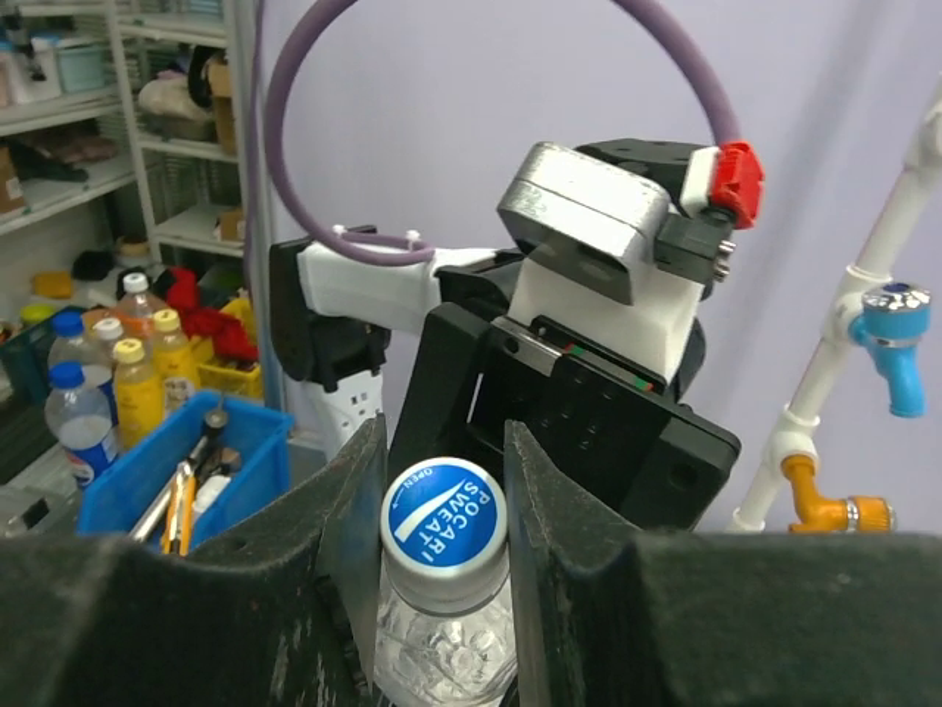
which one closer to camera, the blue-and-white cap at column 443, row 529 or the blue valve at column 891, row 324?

the blue-and-white cap

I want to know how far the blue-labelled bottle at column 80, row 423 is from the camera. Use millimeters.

658 mm

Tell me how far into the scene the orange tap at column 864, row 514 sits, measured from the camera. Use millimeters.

467 mm

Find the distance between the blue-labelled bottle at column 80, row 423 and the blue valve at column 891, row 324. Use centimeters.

78.9 cm

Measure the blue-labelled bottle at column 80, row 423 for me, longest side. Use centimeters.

13.7 cm

